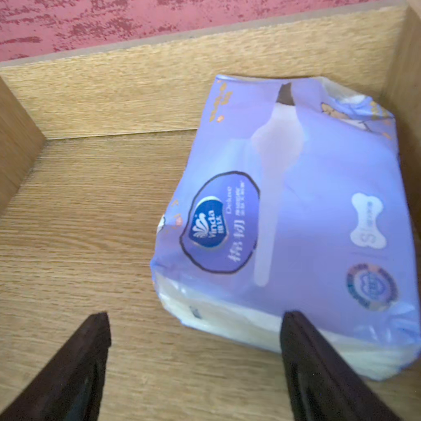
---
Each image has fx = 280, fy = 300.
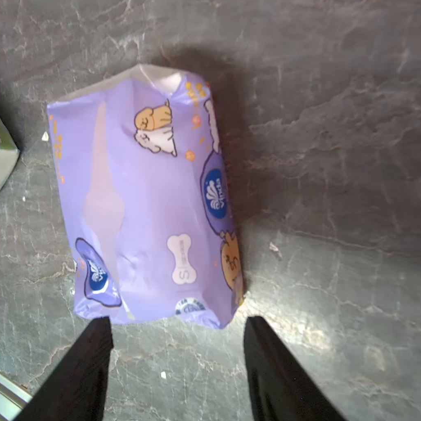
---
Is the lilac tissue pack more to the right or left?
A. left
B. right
A.

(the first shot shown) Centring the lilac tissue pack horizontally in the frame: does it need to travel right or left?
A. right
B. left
B.

